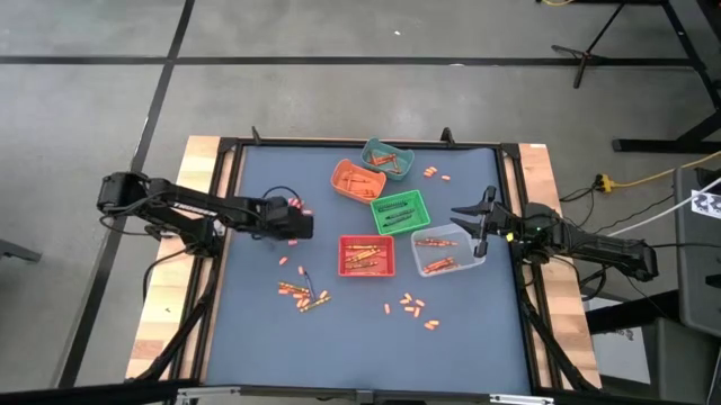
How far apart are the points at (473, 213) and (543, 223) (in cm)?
17.7
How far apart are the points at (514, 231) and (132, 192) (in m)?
0.852
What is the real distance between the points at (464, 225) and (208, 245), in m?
0.659
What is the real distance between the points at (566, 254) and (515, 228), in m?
0.178
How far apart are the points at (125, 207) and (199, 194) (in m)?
0.135
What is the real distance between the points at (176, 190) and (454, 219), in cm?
64.4
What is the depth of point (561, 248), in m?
0.856
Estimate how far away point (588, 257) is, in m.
0.905
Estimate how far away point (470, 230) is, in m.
0.919
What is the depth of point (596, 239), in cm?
85.8
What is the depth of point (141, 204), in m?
0.694
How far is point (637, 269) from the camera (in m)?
0.868
